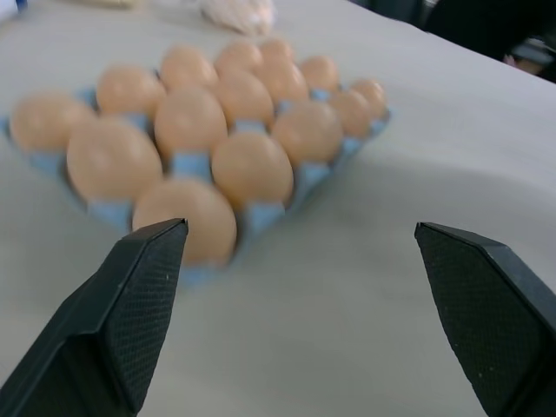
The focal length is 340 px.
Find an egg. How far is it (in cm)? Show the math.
Pixel: (189, 199)
Endpoints: (148, 190), (233, 248)
Span in the image = sqrt((233 - 148)**2 + (248 - 190)**2) = 103 px
Actual span ~ 4.3 cm
Depth = focal length * actual span / span in the image = 340 * 4.3 / 103 = 14.2 cm
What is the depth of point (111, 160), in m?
0.149
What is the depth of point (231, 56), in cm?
24.1
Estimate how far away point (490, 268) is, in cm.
7.0
